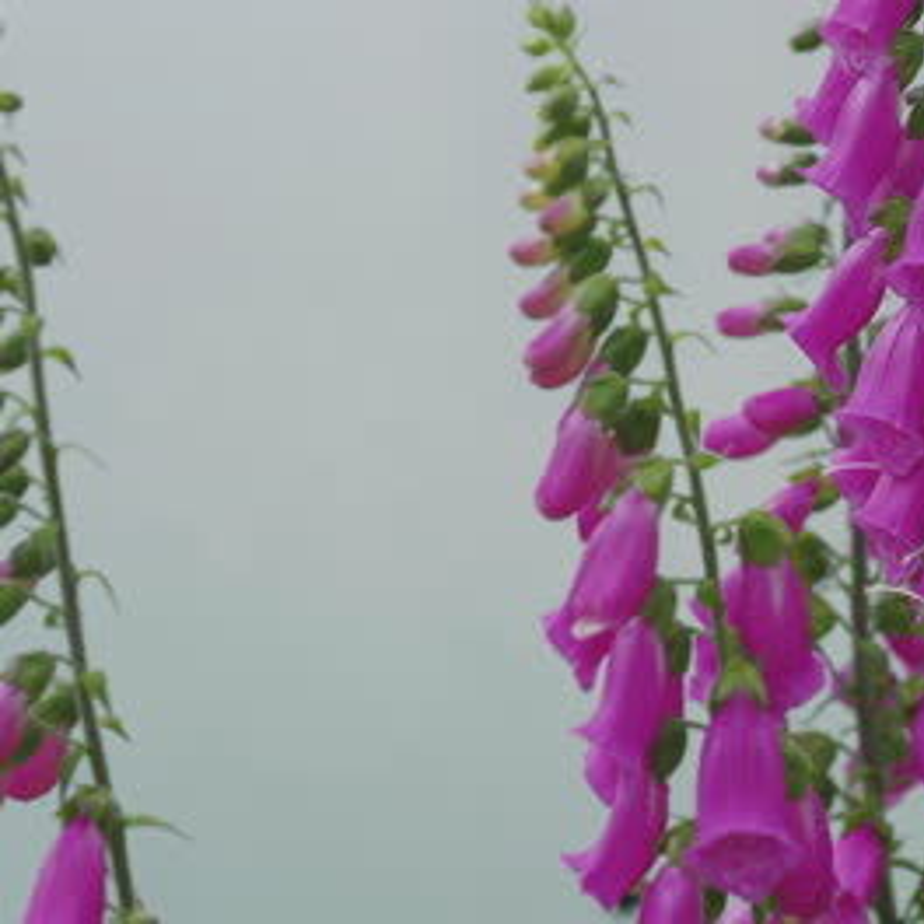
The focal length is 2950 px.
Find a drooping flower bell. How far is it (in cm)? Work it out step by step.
Position in the image: (743, 803)
Edges: (740, 694), (743, 897)
Span in pixels = √((743 - 740)² + (897 - 694)²) = 203 px
Real span ≈ 4.9 cm
Depth = focal length · real span / span in pixels = 2950 · 4.9 / 203 = 71.2 cm
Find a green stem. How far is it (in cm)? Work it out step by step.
Position in the image: (666, 351)
Edges: (561, 43), (722, 652)
Span in pixels = √((722 - 561)² + (652 - 43)²) = 630 px
Real span ≈ 16.2 cm
Depth = focal length · real span / span in pixels = 2950 · 16.2 / 630 = 75.9 cm
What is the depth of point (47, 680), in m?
0.852
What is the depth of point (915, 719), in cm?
82.4
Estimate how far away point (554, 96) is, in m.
0.817
